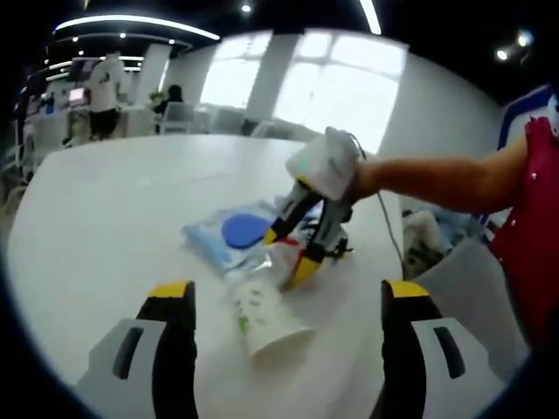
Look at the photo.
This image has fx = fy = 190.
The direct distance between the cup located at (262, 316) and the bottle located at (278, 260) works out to 8.6 cm.
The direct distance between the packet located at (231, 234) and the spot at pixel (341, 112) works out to 255.4 cm.
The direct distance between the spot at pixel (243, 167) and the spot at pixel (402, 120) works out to 226.0 cm.
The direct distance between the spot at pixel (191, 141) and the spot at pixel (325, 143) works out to 85.7 cm.
